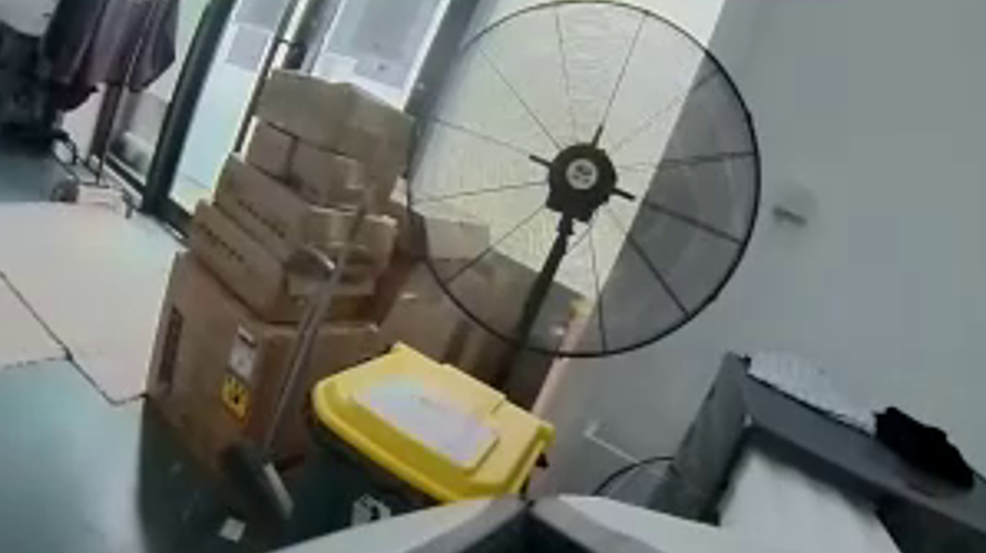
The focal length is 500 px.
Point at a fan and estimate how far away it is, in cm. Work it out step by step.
Position in the image: (583, 170)
Endpoints: (528, 7), (641, 347)
Size in the image = √((641 − 528)² + (347 − 7)²) = 358 px
Actual size ≈ 79.6 cm
Distance = focal length × actual size ÷ size in the image = 500 × 79.6 ÷ 358 = 111.2 cm
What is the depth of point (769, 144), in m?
1.22
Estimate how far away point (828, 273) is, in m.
1.17
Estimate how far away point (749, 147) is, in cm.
101.4
